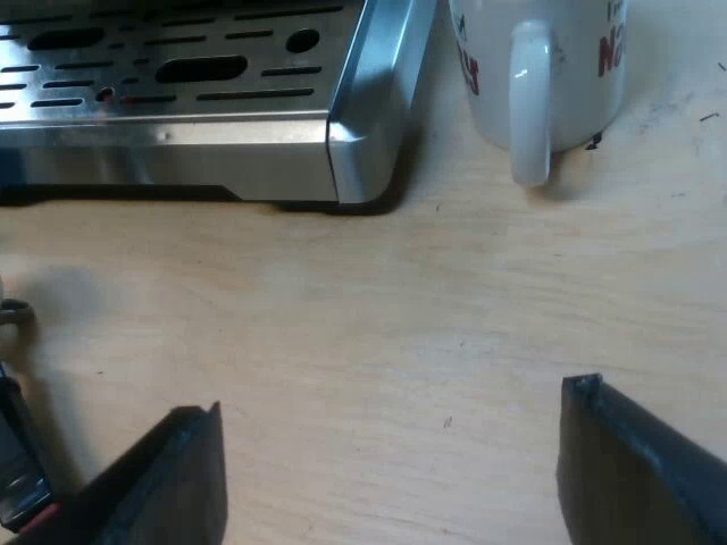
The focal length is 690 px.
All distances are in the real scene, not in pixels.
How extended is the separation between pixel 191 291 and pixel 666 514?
0.32 metres

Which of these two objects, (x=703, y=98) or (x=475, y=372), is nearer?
(x=475, y=372)

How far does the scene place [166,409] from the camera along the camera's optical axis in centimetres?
33.6

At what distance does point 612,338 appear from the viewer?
0.30 metres

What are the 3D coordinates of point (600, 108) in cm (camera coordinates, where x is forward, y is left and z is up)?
(34.7, -11.2, 8.8)

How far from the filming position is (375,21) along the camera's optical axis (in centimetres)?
36.7

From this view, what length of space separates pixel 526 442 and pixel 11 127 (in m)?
0.33

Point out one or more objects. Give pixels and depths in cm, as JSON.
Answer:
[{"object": "dark handle", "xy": [17, 453], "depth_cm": 30.5}, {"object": "white mug", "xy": [545, 57], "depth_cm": 28.6}]

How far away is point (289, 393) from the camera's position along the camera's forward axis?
0.32m

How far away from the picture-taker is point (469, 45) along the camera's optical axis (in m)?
0.33

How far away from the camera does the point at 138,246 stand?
399 millimetres

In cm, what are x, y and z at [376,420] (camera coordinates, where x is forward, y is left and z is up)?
(30.5, -0.1, -6.0)

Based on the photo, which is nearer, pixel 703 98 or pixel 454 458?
pixel 454 458

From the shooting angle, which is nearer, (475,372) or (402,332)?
(475,372)

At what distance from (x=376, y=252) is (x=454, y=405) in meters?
0.10

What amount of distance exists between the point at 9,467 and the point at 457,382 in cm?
19.7

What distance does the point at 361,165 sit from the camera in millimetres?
338

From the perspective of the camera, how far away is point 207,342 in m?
0.35
